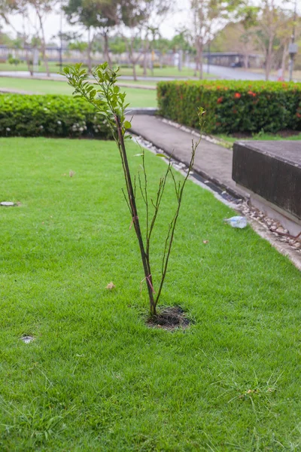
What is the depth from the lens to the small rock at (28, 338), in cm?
250.0
